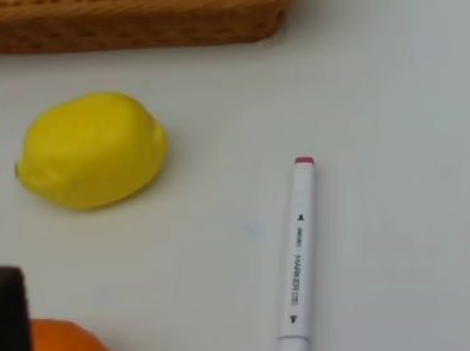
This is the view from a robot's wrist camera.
Operator: How much reach is still needed along the approach axis to get level with the marker at pixel column 297, row 277?
[A] 13.8 cm
[B] 24.7 cm
Robot: [B] 24.7 cm
Operator: Teleop check — nudging the hand 70 cm forward, would it still be short of the lemon at pixel column 94, row 150?
[A] Yes
[B] No
Robot: [B] No
Operator: Give me the side offset to the lemon at pixel column 94, row 150, measured from the fingertips.
[A] right by 10.3 cm
[B] left by 10.3 cm
Robot: [B] left by 10.3 cm
